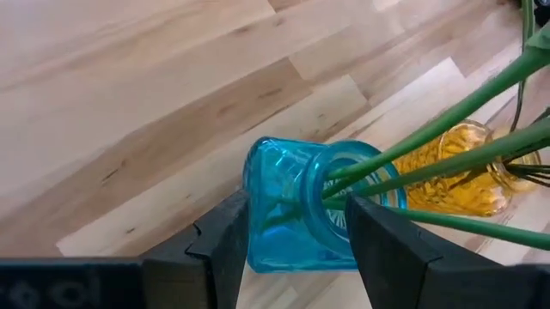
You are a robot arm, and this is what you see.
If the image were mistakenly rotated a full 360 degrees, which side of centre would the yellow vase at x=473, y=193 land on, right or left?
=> right
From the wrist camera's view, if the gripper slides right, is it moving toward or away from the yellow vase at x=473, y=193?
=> toward
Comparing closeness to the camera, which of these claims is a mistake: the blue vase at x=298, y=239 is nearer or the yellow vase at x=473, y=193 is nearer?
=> the yellow vase is nearer
